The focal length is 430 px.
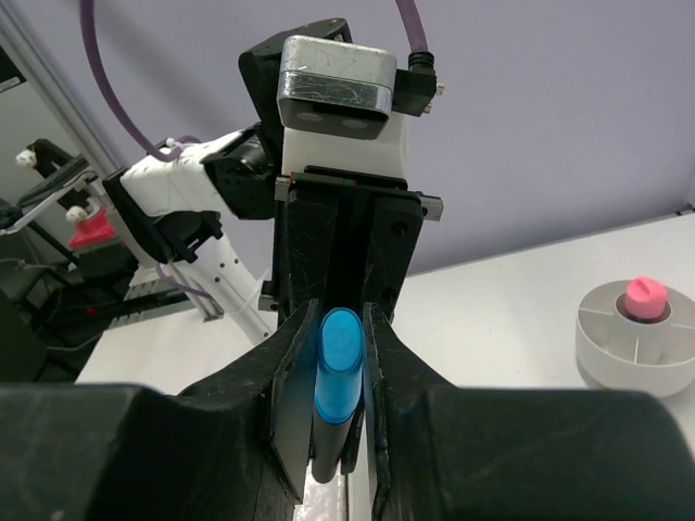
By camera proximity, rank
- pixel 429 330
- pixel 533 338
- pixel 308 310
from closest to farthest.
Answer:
pixel 308 310 → pixel 533 338 → pixel 429 330

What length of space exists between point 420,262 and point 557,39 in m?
0.465

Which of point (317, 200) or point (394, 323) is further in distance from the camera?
point (394, 323)

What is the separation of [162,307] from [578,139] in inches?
38.27

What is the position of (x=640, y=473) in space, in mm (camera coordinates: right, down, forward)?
(22, 17, 33)

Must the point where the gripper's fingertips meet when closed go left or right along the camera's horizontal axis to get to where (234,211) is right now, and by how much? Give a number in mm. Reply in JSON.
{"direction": "left", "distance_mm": 92}

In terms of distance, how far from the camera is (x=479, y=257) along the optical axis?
0.910 meters

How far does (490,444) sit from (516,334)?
72.3 cm

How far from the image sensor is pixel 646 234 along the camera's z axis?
30.87 inches

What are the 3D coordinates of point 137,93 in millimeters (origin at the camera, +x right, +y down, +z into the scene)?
(-350, -261, 672)

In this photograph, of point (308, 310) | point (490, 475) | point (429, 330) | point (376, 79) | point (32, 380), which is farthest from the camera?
point (32, 380)

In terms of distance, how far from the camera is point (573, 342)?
2.164ft

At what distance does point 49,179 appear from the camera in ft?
2.922

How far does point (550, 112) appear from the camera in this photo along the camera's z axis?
2.373ft

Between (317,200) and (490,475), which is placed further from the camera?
(317,200)

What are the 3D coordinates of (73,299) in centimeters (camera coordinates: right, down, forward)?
(-180.7, 26.5, 268.8)

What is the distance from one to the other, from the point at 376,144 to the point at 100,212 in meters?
1.457

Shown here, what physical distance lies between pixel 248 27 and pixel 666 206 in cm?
85.5

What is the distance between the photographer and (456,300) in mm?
792

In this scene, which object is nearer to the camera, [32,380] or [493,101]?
[493,101]

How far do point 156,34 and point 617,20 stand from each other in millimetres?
690

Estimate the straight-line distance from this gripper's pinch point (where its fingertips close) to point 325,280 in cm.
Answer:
4.9

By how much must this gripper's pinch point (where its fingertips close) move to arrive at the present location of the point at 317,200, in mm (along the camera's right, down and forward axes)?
(-11, -44, 37)

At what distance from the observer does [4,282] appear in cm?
225.6

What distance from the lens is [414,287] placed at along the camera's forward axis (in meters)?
0.851

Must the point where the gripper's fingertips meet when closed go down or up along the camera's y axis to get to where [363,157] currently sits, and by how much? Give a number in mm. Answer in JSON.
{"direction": "up", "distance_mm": 64}

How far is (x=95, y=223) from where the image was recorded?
1.373m
